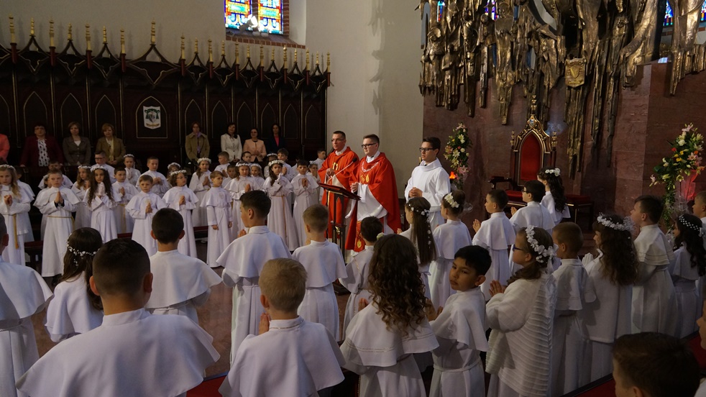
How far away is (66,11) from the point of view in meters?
12.7

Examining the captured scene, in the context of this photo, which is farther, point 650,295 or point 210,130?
point 210,130

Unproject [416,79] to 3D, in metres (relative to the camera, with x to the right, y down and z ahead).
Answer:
(1.99, -3.72, 16.64)

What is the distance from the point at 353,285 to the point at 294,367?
6.45 feet

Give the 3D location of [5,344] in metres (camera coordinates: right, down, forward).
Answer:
(-2.20, 0.93, 3.37)

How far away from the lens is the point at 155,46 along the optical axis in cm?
1363

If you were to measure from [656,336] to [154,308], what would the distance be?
303 cm

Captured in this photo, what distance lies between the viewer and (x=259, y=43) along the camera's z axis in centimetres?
1548

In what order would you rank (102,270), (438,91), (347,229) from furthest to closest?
(438,91) → (347,229) → (102,270)

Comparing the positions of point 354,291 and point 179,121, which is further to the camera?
point 179,121

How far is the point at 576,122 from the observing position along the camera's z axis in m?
10.4

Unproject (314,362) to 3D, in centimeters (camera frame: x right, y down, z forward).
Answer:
(-18, 77, 249)

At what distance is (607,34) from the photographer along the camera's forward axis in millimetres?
9828

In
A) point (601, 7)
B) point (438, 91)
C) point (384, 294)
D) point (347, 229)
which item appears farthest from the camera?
point (438, 91)

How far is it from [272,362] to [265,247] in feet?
6.33

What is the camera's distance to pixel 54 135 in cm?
1231

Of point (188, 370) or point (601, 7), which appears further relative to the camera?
point (601, 7)

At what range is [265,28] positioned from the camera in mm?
16109

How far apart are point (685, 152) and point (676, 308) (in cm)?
437

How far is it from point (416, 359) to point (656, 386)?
2.79 meters

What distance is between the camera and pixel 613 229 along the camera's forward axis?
12.7ft

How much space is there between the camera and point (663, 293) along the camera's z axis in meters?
4.44

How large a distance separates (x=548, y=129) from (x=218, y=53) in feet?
29.6
